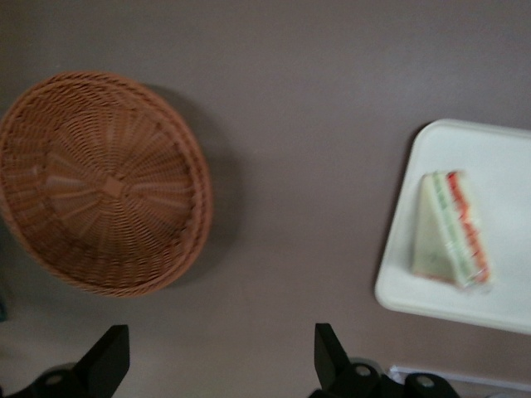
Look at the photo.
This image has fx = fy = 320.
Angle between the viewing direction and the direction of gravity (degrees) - 14 degrees
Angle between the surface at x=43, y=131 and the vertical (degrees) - 45 degrees
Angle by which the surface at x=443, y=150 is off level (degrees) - 2 degrees
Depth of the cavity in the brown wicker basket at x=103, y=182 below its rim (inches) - 1.8 inches
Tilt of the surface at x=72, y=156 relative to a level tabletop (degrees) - 7 degrees
